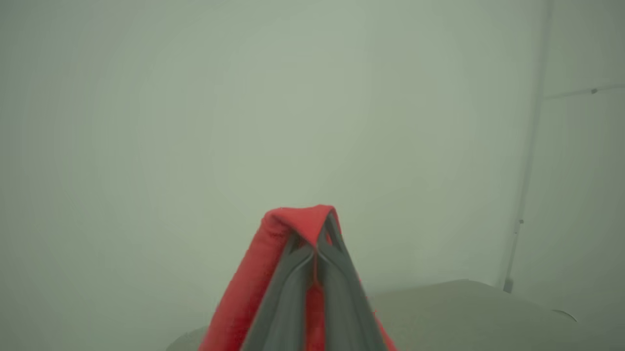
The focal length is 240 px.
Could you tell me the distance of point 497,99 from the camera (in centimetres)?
86.1

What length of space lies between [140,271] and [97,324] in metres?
0.171

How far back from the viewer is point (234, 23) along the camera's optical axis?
0.601 metres

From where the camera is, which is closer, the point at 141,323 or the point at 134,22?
the point at 134,22

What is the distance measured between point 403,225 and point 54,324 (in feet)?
3.467

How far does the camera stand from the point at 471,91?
0.914 meters

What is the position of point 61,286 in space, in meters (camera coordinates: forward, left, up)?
(0.543, 0.595, -0.224)

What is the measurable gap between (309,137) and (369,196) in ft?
0.979

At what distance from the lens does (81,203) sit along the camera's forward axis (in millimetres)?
539

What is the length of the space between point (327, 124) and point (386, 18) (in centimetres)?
38.4

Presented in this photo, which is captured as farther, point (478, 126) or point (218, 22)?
point (478, 126)

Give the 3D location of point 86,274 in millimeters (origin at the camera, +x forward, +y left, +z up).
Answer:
(561, 545, -199)

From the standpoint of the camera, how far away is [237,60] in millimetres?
619

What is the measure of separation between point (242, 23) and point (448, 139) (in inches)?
31.99

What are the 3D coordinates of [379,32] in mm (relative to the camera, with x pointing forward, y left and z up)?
(742, -215, 505)

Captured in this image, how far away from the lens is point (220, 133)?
0.633m

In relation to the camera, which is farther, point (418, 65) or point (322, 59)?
point (418, 65)

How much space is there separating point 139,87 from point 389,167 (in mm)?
752

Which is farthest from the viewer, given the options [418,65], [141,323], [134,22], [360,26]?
[418,65]

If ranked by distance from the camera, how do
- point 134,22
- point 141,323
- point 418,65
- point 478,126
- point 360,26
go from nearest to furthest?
point 134,22 → point 141,323 → point 360,26 → point 418,65 → point 478,126

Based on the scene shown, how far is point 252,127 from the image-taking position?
0.660 m

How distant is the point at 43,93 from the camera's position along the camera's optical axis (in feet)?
1.584

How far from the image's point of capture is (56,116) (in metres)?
0.499
